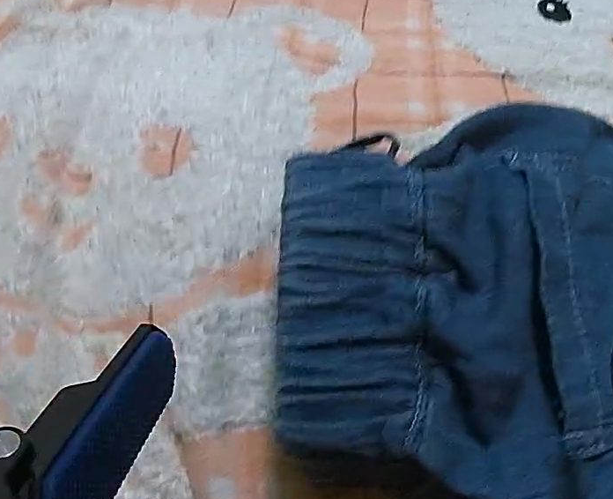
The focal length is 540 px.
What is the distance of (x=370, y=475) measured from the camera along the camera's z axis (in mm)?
130

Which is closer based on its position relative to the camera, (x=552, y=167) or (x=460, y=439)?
(x=460, y=439)

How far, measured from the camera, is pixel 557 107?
18.7 cm

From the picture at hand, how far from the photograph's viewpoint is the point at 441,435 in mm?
119

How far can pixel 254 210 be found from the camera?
200mm

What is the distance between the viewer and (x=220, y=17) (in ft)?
0.881

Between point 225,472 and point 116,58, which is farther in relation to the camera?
point 116,58

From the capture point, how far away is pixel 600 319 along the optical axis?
154 millimetres

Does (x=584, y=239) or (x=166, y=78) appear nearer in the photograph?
(x=584, y=239)

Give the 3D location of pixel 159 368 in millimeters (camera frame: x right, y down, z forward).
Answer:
(-30, 25, 106)

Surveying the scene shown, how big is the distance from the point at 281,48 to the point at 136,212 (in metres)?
0.116

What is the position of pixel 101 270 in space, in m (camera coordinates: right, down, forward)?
(-0.073, 0.009, 0.182)

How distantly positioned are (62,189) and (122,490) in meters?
0.113

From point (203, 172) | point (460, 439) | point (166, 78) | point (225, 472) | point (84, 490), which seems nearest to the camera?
point (84, 490)

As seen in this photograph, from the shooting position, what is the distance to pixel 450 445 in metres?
0.119

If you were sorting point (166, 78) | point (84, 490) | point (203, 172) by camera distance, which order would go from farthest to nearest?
point (166, 78) > point (203, 172) > point (84, 490)

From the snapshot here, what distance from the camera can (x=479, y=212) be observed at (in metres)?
0.148

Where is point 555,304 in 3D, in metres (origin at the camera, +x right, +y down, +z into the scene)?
(0.070, 0.017, 0.142)

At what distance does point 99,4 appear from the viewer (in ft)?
0.879

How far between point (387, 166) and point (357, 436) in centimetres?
7.3

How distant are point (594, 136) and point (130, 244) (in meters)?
0.189

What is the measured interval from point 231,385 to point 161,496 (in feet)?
0.142

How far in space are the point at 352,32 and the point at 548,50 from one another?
0.119 metres
